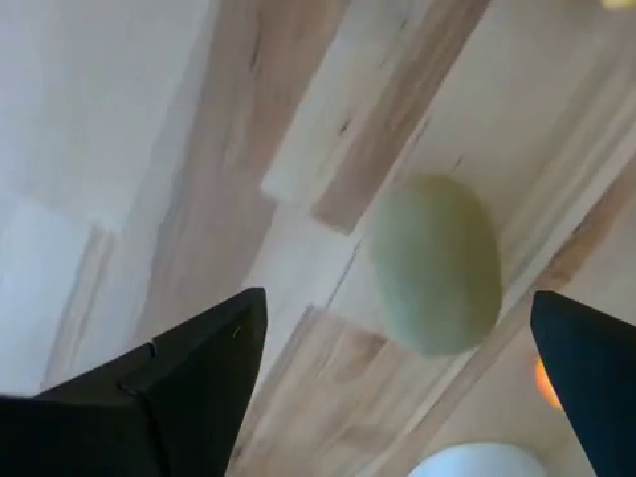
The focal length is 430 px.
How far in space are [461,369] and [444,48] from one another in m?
0.155

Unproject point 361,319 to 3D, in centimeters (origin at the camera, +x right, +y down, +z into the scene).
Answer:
(2.1, 3.9, 20.7)

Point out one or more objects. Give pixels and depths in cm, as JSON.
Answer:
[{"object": "green-brown kiwi", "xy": [437, 265], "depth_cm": 14.7}]

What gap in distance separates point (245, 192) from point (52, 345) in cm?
12.5

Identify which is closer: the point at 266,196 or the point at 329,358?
the point at 266,196

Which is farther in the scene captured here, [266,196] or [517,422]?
[517,422]

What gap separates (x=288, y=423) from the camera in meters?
0.235

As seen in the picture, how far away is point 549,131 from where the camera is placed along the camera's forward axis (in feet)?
0.551

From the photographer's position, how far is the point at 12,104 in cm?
17.4

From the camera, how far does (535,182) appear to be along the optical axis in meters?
0.177

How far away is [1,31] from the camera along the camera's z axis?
0.537 feet

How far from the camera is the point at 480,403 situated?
0.227m

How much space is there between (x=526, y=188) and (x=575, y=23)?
65 mm

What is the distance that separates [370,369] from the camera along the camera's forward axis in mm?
219

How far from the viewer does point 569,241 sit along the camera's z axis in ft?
0.612

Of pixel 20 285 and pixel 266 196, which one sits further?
pixel 20 285

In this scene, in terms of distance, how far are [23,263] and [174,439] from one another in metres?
0.172

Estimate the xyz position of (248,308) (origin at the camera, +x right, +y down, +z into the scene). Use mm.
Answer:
(-15, 15, 96)
